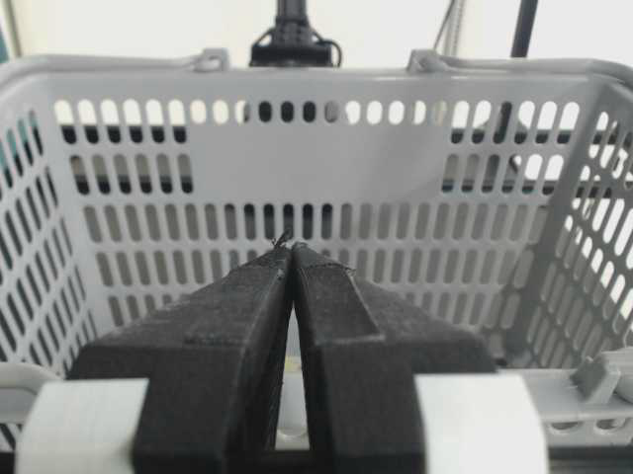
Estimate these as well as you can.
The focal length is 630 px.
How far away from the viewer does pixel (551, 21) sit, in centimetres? Maybe 100.8 centimetres.
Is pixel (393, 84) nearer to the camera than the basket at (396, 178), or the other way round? Going with pixel (393, 84).
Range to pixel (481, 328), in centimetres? It's roughly 57.0 centimetres from the lens.
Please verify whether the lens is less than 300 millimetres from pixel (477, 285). no
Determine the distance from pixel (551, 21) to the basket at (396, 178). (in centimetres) Around 71.1 centimetres, point to point.
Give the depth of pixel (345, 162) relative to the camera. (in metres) Approximately 0.446 metres.
